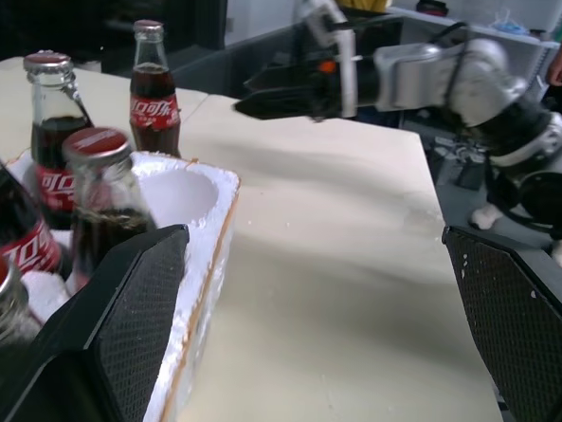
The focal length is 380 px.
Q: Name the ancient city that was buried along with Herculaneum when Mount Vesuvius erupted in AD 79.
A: Pompeii
Q: Please report how much more distance separates the camera from the spot at x=173, y=194 than from the spot at pixel x=491, y=286. (in m) Reply in plain English.
A: Around 0.221 m deeper.
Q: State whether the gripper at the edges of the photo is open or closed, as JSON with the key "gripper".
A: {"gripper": "open"}
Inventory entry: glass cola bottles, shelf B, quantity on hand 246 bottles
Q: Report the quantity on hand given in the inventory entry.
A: 246 bottles
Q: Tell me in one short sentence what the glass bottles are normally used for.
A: They are used to hold a soft drink for people to drink.
Q: Which of these is closer to the viewer: the spot at pixel x=326, y=322 or the spot at pixel x=107, y=280? Reply in plain English.
A: The spot at pixel x=107, y=280 is the nearer one.
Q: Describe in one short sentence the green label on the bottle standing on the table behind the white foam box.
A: The label on that bottle is red, not green.
